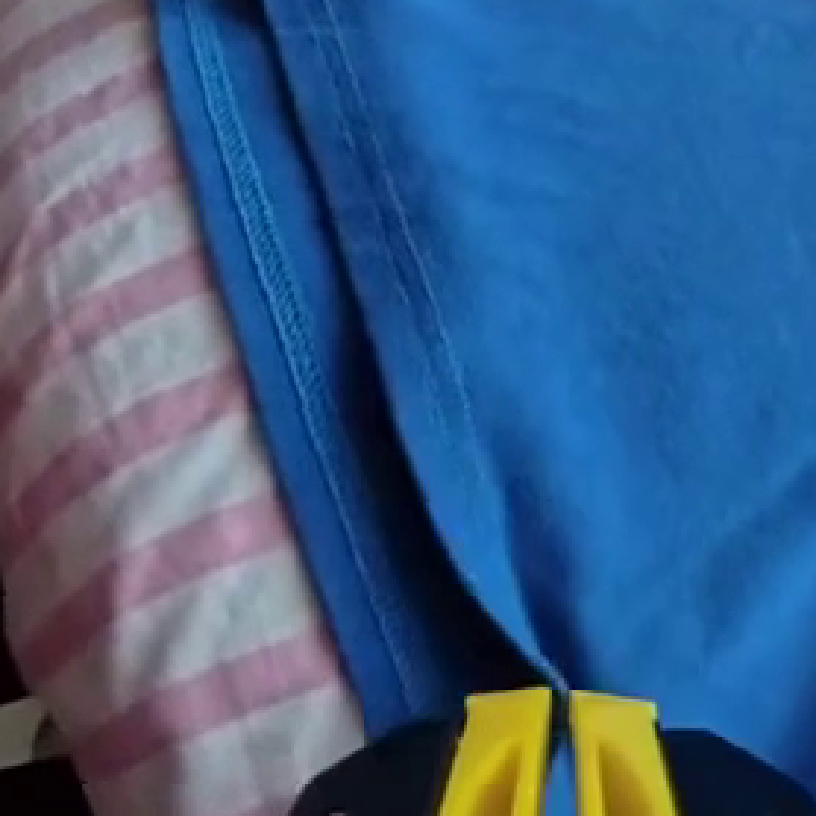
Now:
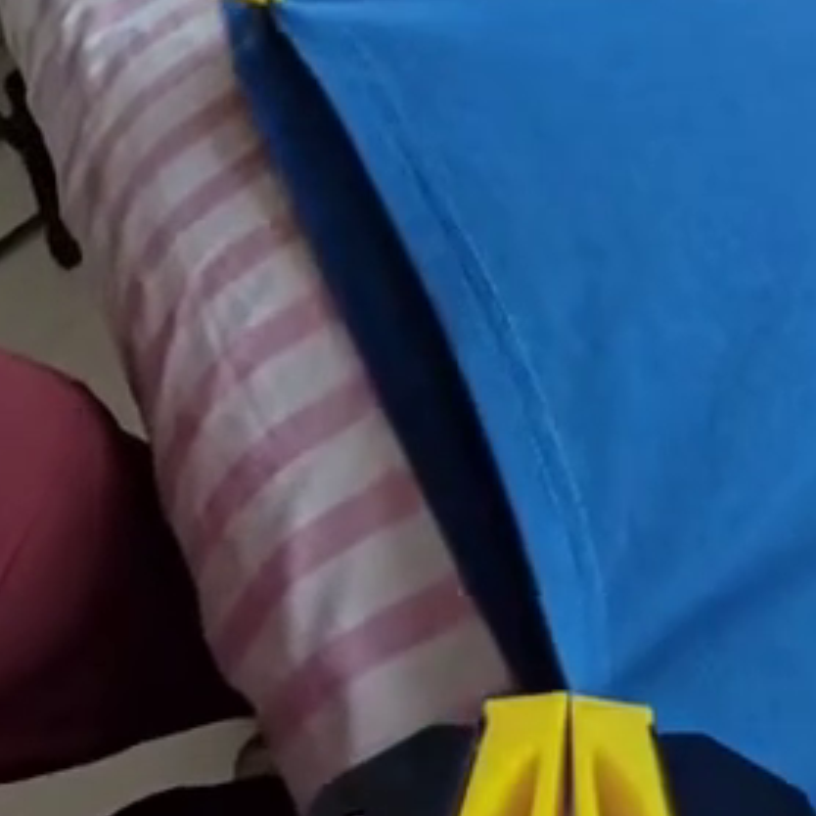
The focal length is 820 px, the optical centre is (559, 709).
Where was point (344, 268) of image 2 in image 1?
[238, 231]
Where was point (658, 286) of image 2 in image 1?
[590, 304]
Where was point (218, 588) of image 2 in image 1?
[27, 595]
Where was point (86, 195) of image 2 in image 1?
out of view
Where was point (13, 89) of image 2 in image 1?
out of view
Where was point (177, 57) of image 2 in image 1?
out of view
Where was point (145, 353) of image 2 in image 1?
out of view
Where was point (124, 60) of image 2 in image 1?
out of view
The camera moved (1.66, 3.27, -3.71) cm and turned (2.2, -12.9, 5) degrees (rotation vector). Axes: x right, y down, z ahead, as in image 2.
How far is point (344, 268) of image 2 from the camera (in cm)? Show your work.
Match in image 1: (238, 231)
Lens distortion: too large to triangulate
Depth ≈ 27.3 cm
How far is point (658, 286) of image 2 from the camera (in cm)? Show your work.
Match in image 1: (590, 304)
Lens distortion: too large to triangulate
Depth ≈ 27.1 cm
